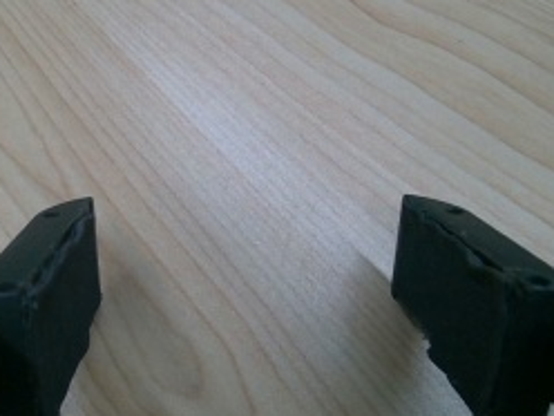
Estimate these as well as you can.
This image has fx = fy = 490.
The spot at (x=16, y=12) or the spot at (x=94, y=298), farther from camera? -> spot at (x=16, y=12)
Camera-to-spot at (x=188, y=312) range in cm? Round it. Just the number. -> 10
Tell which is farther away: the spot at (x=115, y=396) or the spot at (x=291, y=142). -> spot at (x=291, y=142)
